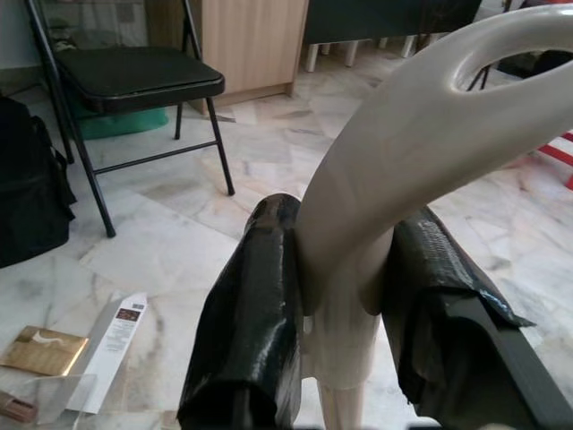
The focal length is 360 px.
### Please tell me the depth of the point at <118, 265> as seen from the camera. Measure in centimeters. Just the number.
93.7

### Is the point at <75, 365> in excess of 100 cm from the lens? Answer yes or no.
No

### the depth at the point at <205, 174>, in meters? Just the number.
1.274

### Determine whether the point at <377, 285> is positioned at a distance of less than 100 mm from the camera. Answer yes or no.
Yes

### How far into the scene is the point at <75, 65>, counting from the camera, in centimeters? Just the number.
90.6

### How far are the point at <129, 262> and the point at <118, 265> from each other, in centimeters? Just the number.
2.7

